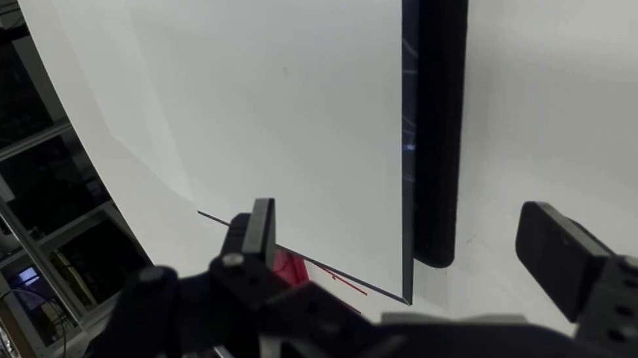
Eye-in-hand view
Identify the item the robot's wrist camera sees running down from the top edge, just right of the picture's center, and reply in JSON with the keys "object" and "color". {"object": "long bar with a rounded lower end", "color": "black"}
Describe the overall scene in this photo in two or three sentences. A black gripper reaches in from the bottom of the view over a pale surface, where a large white panel with a dark edge sits beside a long black bar. Something red shows behind the gripper near the bottom. The left side opens onto a darker background with a metal frame and a small glowing light.
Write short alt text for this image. Black gripper near a white panel and black bar
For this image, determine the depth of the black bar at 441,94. The black bar at 441,94 sits 218 millimeters from the camera.
